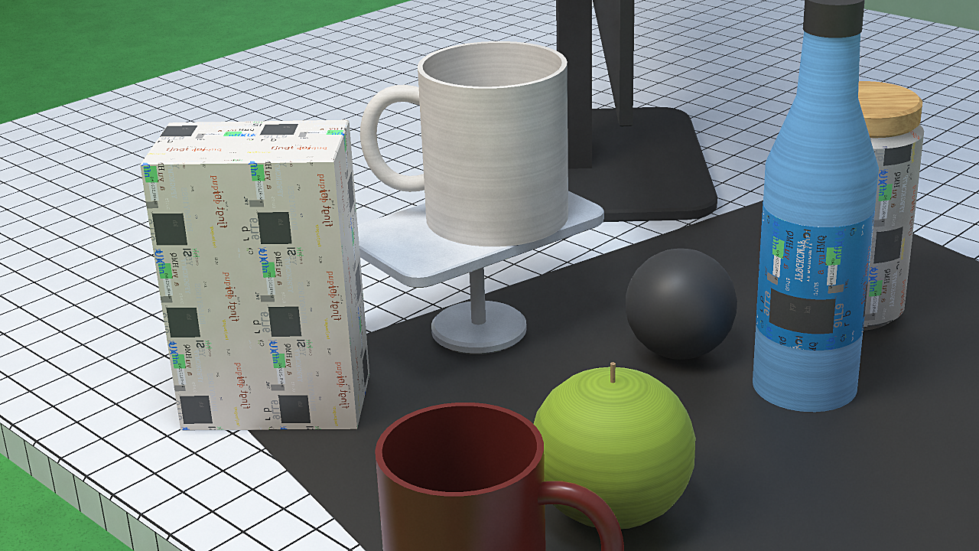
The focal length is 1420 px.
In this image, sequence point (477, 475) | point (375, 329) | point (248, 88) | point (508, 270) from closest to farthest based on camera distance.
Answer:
point (477, 475)
point (375, 329)
point (508, 270)
point (248, 88)

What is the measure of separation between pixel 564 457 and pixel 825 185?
0.204 metres

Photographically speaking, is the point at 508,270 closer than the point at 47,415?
No

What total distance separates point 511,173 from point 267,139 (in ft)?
0.467

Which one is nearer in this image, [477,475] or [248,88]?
[477,475]

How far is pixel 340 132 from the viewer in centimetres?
76.4

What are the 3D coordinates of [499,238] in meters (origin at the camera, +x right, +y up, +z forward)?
(0.006, 0.022, 0.829)

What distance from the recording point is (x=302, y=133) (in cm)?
76.5

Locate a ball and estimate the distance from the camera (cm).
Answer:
(681,304), 82.1 cm

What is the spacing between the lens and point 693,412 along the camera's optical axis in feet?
2.647

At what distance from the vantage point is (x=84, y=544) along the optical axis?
2.021 metres

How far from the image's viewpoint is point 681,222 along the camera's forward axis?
104.1 cm

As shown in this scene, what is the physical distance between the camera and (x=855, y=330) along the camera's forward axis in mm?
790

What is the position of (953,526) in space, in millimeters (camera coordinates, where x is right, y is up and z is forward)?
(231, -125, 705)

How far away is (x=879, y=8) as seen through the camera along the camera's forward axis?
13.326ft

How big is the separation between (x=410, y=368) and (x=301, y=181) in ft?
0.565

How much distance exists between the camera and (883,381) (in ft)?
2.726

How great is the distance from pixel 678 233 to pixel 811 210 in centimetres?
27.5

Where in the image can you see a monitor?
[639, 154]
